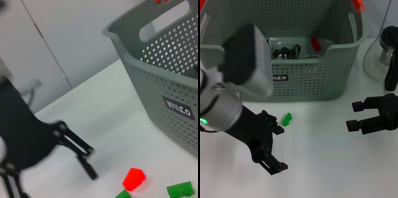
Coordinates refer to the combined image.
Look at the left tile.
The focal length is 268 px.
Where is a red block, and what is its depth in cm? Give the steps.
Position in the image: (134, 178)
Endpoints: (125, 189), (141, 169)
Size in pixels = √((141 - 125)² + (189 - 169)²) = 26 px
True size ≈ 3.7 cm
Depth = focal length · true size / size in pixels = 268 · 3.7 / 26 = 38.1 cm
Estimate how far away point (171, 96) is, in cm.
33.5
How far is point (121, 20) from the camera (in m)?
0.454
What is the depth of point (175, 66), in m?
0.522
